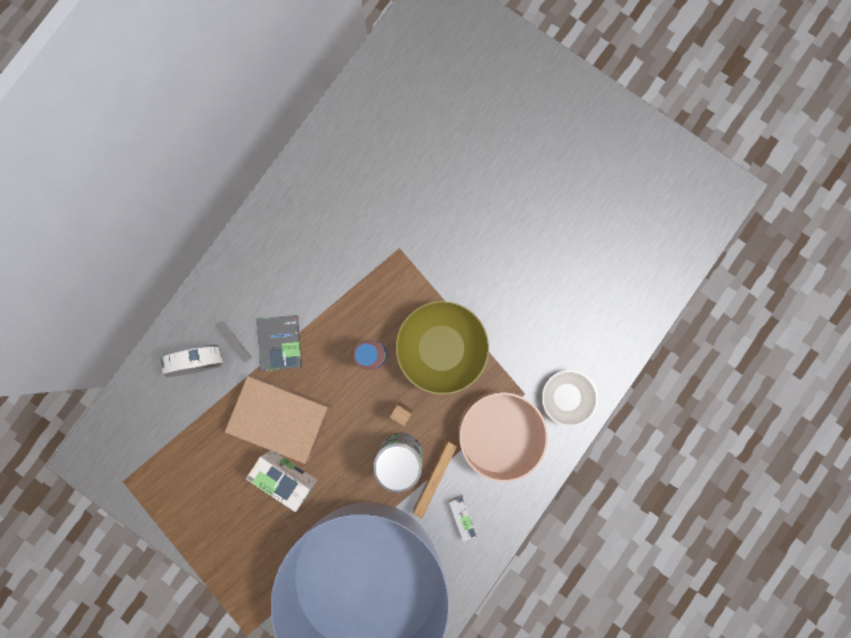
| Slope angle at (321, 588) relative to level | 0 deg |
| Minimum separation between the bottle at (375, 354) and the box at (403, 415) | 6 centimeters |
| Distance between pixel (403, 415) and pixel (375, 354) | 11 centimeters |
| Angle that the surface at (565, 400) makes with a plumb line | 90 deg |
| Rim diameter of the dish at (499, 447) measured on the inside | 12 centimeters |
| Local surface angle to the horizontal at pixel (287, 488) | 0 deg |
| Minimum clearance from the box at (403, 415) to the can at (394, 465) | 2 centimeters |
